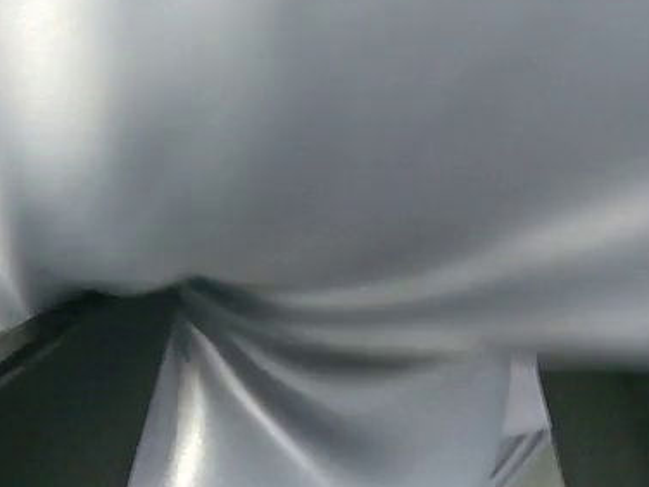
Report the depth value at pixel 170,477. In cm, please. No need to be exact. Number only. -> 15
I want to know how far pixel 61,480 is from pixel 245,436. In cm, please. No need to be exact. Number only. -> 4
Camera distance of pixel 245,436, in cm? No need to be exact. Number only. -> 14
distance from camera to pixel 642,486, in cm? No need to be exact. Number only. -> 9
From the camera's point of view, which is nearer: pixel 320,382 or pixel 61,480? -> pixel 61,480
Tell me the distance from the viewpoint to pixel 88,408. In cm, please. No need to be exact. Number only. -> 11
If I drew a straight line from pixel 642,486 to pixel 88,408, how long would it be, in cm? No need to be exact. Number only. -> 8
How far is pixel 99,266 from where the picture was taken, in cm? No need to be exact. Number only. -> 12
